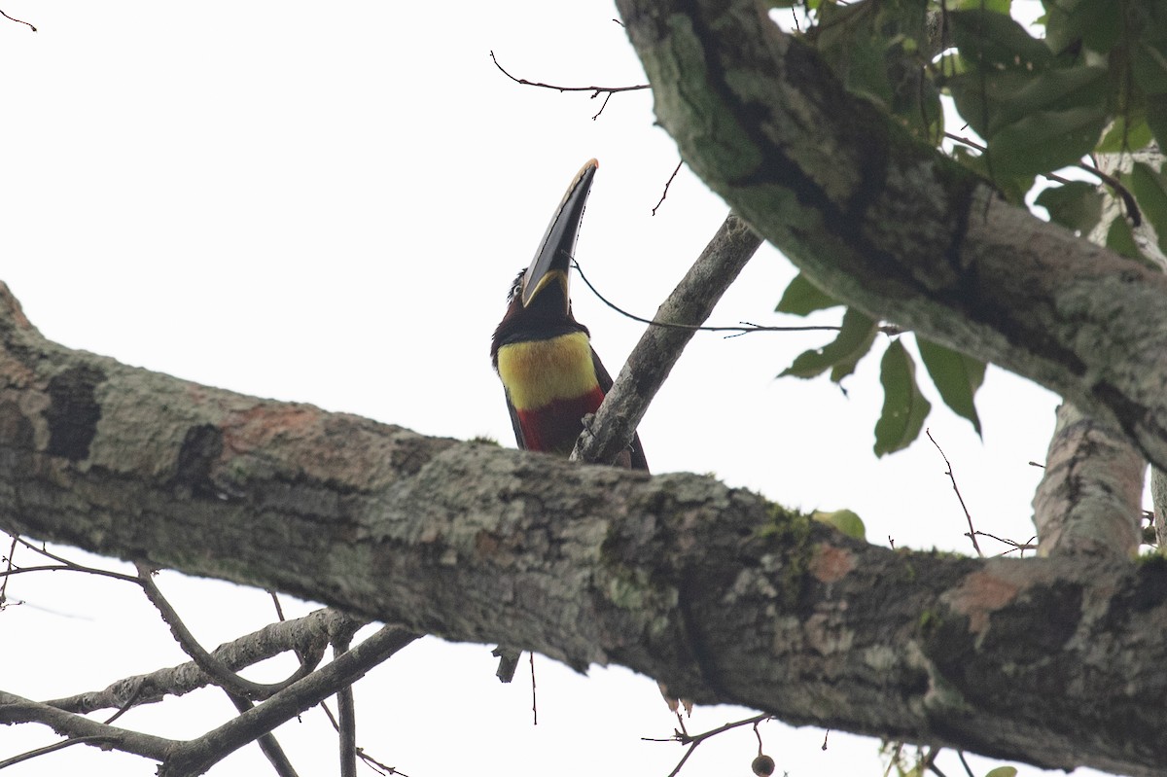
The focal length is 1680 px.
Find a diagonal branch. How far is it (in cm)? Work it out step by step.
Position in the image: (227, 654)
Edges: (47, 704), (348, 619)
Size in pixels = √((348 − 47)² + (704 − 619)²) = 313 px
Physical size ≈ 29.5 cm
Distance from the camera = focal length × physical size ÷ size in pixels = 1680 × 29.5 ÷ 313 = 158.3 cm
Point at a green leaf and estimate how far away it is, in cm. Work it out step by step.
Position in the image: (1026, 94)
Edges: (956, 103), (1109, 84)
Size in pixels = √((1109 − 956)² + (103 − 84)²) = 154 px
Physical size ≈ 9.7 cm
Distance from the camera = focal length × physical size ÷ size in pixels = 1680 × 9.7 ÷ 154 = 105.8 cm
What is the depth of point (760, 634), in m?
1.019
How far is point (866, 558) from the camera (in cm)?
102.6
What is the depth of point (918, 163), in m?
1.022
